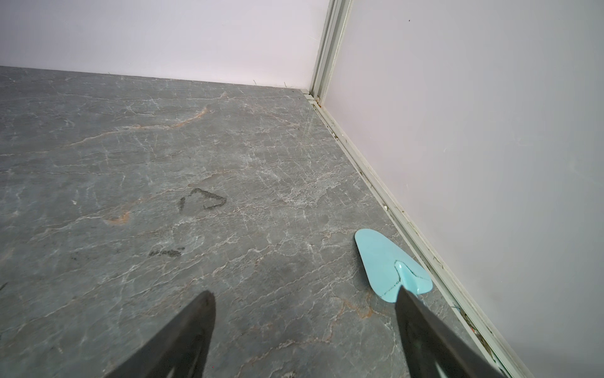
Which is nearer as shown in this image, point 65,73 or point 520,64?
point 520,64

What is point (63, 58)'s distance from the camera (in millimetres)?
355

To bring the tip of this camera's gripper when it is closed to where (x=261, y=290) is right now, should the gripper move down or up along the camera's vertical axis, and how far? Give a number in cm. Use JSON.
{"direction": "down", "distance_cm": 4.4}

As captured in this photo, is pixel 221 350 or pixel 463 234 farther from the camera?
pixel 463 234

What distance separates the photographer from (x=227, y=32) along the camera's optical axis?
42.5 cm

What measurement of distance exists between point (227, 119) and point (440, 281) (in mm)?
391

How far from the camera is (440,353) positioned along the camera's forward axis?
63 millimetres

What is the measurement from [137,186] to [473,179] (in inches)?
16.01

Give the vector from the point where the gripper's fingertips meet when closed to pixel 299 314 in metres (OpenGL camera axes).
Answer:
(-0.004, -0.061, -0.096)

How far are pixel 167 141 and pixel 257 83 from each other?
0.943 ft

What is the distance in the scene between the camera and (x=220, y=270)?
0.653 feet

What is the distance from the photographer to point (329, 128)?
44.4 cm

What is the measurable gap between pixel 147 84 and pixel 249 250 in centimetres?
35.4

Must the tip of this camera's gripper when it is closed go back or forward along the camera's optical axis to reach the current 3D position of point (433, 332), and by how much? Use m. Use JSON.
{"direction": "back", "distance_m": 0.027}

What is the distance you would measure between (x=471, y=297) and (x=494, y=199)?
0.133m

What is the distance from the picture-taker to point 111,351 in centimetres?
14.7

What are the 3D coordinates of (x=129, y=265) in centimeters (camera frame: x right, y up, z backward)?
(-15.3, -6.8, -18.5)

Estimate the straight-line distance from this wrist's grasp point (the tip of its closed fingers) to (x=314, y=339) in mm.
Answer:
115

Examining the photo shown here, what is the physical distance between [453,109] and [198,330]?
350 millimetres

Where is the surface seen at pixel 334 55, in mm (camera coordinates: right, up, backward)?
(68, 278, -498)

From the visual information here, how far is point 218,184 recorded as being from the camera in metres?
0.265

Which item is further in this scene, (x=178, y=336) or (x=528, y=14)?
(x=528, y=14)

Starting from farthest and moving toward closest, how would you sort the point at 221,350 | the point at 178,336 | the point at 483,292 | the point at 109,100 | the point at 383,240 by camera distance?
the point at 109,100, the point at 483,292, the point at 383,240, the point at 221,350, the point at 178,336

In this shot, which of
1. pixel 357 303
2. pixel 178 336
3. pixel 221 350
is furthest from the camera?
pixel 357 303

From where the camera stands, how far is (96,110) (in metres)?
0.303

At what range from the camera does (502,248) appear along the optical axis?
0.253m

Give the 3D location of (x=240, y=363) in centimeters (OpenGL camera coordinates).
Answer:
(-4.9, -12.8, -15.9)
